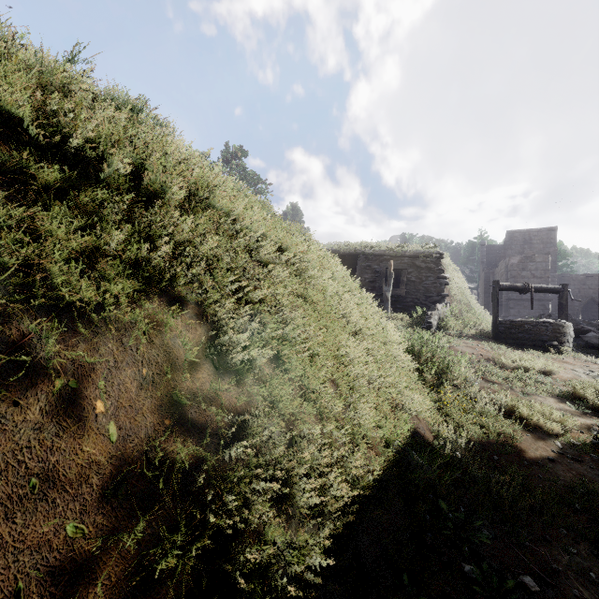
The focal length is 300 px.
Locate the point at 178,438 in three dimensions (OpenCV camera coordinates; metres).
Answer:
(-0.59, 0.68, 1.47)

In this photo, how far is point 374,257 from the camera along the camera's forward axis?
13.9 metres

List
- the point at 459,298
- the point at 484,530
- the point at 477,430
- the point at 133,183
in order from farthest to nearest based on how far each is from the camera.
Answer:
the point at 459,298, the point at 477,430, the point at 484,530, the point at 133,183

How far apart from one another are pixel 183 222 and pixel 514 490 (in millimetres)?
3625

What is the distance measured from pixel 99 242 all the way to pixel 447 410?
456 centimetres

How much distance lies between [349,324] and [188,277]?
245 cm

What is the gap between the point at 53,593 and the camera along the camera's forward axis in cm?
107

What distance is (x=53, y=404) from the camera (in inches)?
48.6

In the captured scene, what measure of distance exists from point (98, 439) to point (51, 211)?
114cm

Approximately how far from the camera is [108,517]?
4.06 feet

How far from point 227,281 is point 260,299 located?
1.45 ft

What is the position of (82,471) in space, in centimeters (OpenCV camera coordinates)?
(-89, 71, 123)

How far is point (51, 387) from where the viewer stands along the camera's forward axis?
1.25 m

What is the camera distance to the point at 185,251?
1849mm

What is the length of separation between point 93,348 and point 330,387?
5.91 ft

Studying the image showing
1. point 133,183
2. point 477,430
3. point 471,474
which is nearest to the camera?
point 133,183

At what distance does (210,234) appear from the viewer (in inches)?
86.0

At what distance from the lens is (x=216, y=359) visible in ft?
6.04

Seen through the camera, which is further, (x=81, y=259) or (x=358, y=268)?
(x=358, y=268)

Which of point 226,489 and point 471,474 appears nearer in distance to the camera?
point 226,489

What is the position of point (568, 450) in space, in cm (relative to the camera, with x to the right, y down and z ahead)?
(330, 185, 367)

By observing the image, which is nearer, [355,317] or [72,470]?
[72,470]

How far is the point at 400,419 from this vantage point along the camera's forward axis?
3188 millimetres
